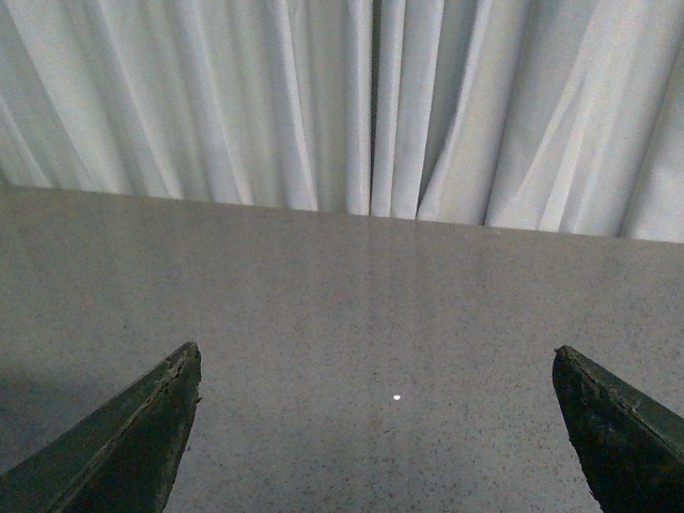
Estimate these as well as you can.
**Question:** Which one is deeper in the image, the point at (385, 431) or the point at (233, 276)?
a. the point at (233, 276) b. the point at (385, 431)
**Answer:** a.

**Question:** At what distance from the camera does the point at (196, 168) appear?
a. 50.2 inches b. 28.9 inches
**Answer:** b.

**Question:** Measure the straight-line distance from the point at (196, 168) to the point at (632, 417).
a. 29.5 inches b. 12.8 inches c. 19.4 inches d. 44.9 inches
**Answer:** a.

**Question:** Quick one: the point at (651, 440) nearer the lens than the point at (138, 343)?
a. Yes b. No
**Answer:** a.

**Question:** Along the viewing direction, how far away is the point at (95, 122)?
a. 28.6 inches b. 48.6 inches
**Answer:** a.

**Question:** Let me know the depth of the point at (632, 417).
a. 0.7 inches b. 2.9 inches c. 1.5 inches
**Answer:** b.

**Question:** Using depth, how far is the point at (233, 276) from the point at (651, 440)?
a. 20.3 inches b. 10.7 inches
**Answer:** a.

